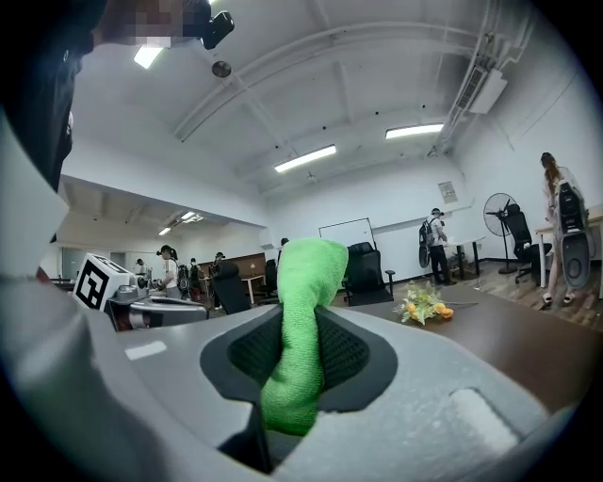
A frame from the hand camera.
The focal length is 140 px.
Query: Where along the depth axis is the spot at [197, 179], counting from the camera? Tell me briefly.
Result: Roughly 6.8 ft from the viewpoint.
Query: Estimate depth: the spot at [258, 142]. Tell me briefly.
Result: 7.9 ft.
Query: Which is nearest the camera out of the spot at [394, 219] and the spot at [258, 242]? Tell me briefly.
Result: The spot at [394, 219] is the nearer one.
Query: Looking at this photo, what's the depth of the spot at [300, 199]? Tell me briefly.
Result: I'd estimate 12.7 ft.
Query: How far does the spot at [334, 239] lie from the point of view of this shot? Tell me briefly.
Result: Roughly 10.5 ft from the viewpoint.
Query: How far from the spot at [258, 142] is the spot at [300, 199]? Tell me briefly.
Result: Roughly 6.0 ft in a straight line.
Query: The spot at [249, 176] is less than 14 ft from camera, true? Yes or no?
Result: Yes.
